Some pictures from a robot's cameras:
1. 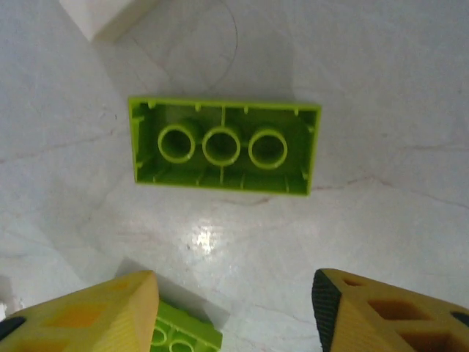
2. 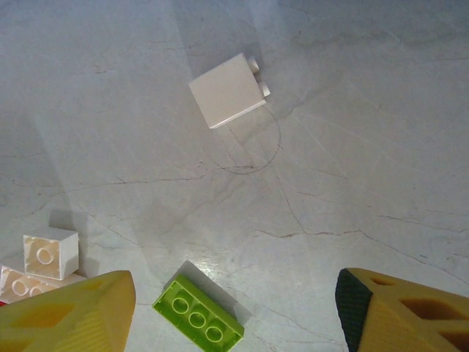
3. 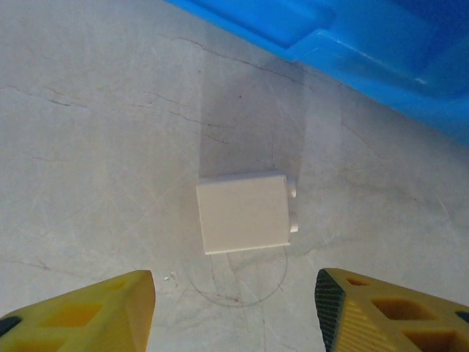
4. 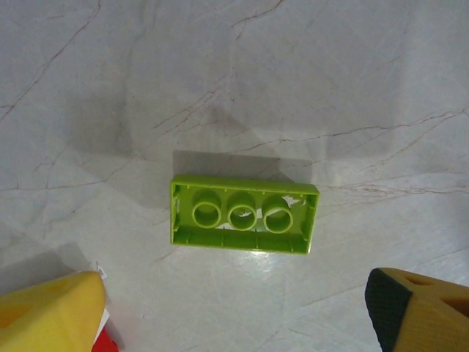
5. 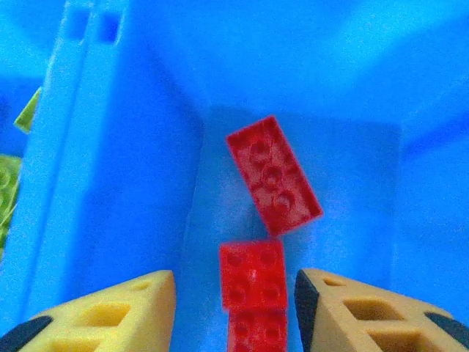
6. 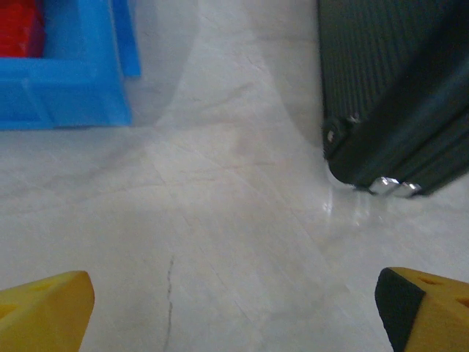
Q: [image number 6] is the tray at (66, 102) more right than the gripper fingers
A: No.
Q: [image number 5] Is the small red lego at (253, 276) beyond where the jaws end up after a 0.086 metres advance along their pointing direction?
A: No.
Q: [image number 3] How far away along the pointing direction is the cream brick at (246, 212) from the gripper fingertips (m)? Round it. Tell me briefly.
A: The cream brick at (246, 212) is 0.04 metres ahead.
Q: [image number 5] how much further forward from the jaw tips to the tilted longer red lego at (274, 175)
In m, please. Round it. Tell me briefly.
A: The tilted longer red lego at (274, 175): 0.08 metres.
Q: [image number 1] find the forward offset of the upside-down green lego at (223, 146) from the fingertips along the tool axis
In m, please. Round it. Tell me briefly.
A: Approx. 0.04 metres.
